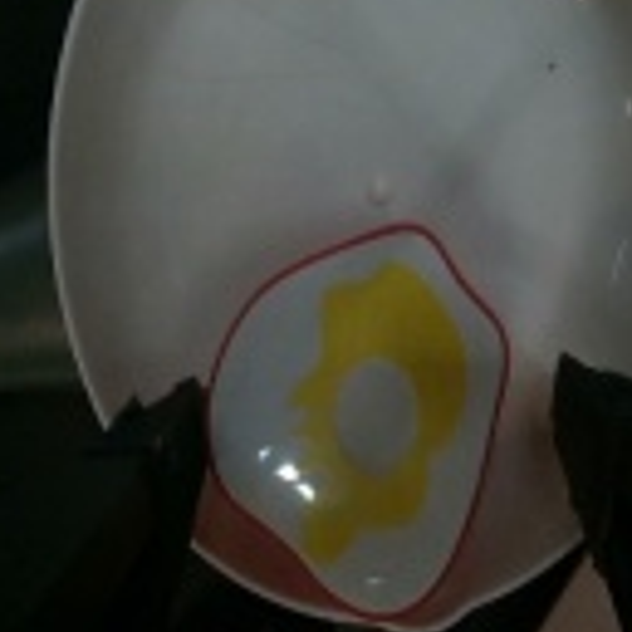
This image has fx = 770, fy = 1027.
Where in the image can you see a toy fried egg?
360,394
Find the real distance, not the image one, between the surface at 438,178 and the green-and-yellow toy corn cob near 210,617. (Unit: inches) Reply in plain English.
This image doesn't seem to have a green-and-yellow toy corn cob in it.
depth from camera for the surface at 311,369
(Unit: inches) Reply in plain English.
It's about 5.8 inches away.
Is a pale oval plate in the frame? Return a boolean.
true
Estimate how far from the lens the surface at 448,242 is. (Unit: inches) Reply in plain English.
That's 5.9 inches.
